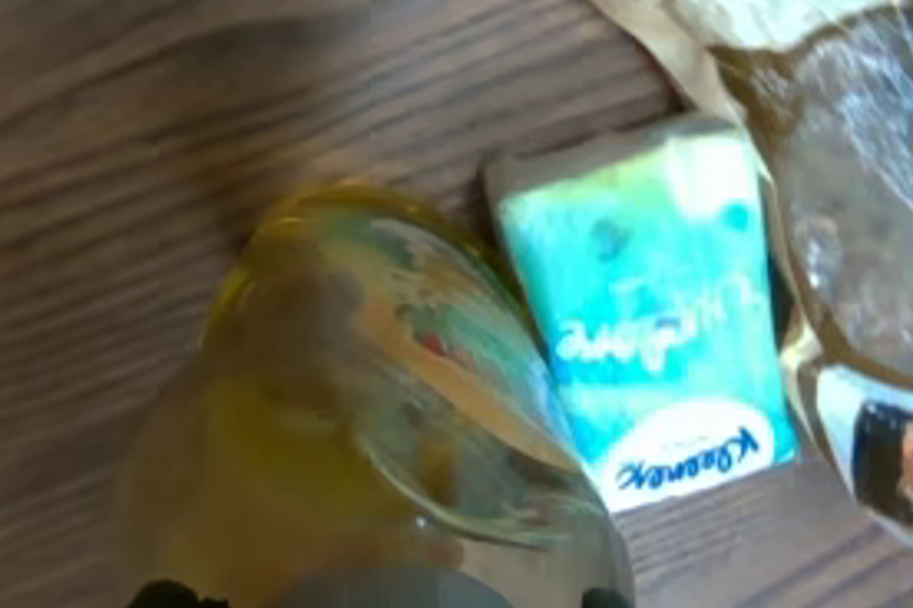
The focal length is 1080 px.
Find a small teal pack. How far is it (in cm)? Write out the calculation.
Position in the image: (630, 226)
Opposite edges: (547, 339), (768, 284)
Span in pixels = sqrt((768 - 547)**2 + (339 - 284)**2) = 228 px
Real span ~ 4.4 cm
Depth = focal length * real span / span in pixels = 1080 * 4.4 / 228 = 20.8 cm
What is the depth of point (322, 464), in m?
0.11
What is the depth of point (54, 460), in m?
0.23
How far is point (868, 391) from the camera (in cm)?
21.7
